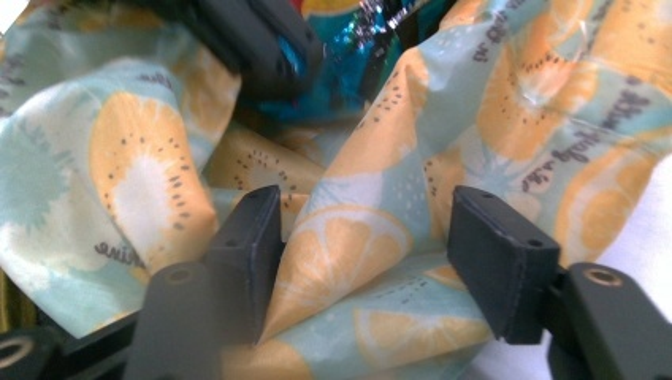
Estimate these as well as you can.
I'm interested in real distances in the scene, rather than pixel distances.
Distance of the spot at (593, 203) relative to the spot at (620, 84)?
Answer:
1.2 inches
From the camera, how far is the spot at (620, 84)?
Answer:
3.2 inches
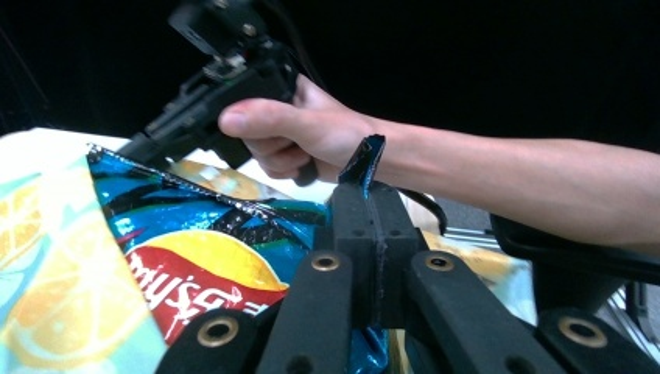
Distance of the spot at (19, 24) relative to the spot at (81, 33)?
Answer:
6.2 inches
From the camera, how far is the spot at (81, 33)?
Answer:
45.8 inches
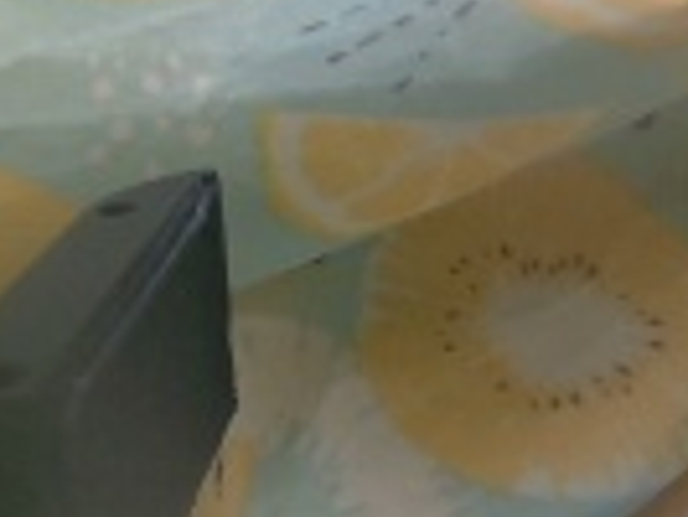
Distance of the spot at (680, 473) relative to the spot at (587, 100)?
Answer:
2.1 inches
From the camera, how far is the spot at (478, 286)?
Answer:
5.7 inches
